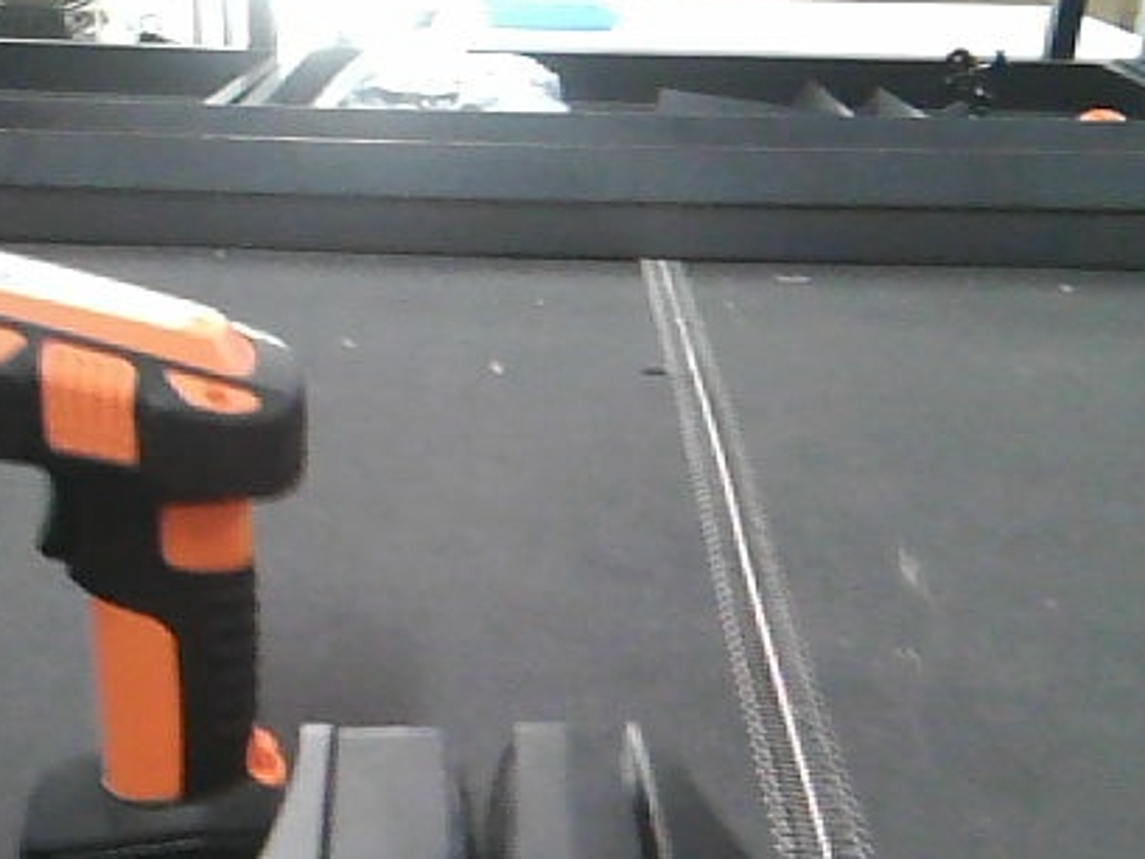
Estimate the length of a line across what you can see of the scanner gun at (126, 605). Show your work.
Actual size ~ 16.3 cm
Opposite edges: (73, 270), (166, 853)
Size in the image = sqrt((166 - 73)**2 + (853 - 270)**2) = 590 px
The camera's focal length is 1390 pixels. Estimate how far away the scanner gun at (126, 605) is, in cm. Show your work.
Depth = focal length * actual size / size in the image = 1390 * 16.3 / 590 = 38.4 cm
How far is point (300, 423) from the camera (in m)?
0.35
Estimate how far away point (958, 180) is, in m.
0.93
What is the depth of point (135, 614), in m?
0.37
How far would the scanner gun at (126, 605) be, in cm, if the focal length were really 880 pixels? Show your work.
Depth = focal length * actual size / size in the image = 880 * 16.3 / 590 = 24.3 cm
